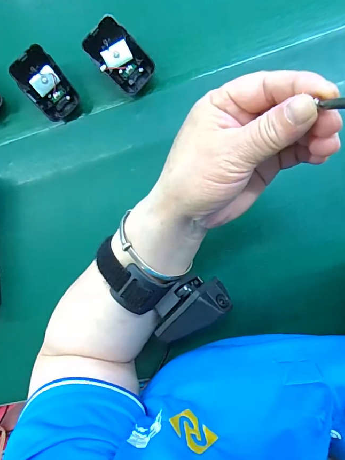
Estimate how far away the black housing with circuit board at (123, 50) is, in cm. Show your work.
Endpoints: (91, 31), (146, 85)
Physical span ≈ 7.9 cm
Span in pixels = √((146 − 91)² + (85 − 31)²) = 77 px
Focal length ≈ 320 px
Depth = focal length × physical span ÷ span in pixels = 320 × 7.9 ÷ 77 = 32.8 cm
